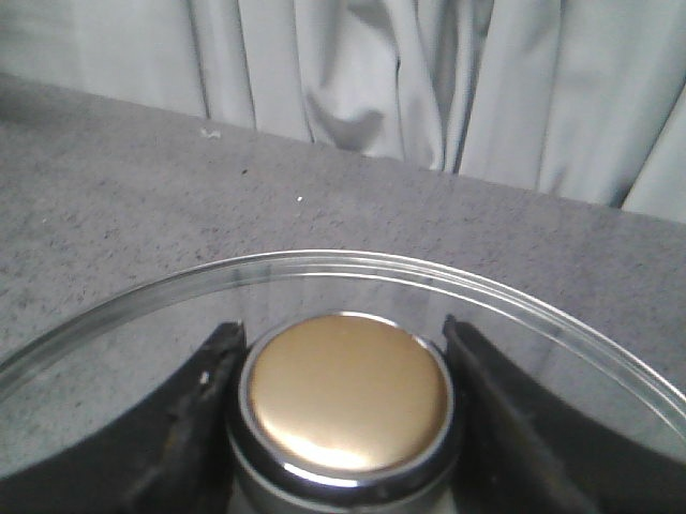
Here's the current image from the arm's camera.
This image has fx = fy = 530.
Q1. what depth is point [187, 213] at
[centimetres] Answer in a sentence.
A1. Point [187, 213] lies at roughly 47.5 cm from the camera.

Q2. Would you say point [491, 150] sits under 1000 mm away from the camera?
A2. Yes

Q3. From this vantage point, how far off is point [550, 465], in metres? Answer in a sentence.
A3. Point [550, 465] sits 0.068 m from the camera.

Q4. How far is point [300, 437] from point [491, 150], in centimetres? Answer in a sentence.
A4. The distance from point [300, 437] to point [491, 150] is 48.2 cm.

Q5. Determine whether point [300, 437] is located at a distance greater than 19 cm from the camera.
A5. No

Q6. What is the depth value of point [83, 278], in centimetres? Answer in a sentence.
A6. The depth of point [83, 278] is 39.7 cm.

